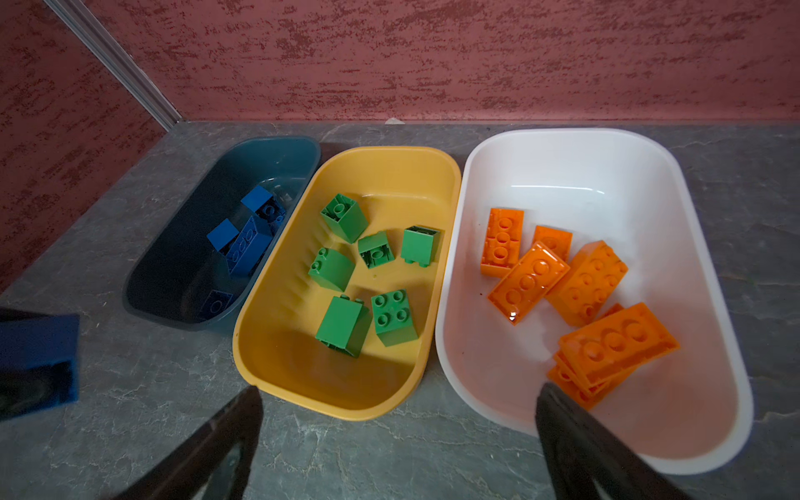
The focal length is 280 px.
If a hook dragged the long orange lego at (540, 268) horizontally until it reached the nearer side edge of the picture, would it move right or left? right
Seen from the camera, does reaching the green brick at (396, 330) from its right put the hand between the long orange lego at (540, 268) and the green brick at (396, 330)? yes
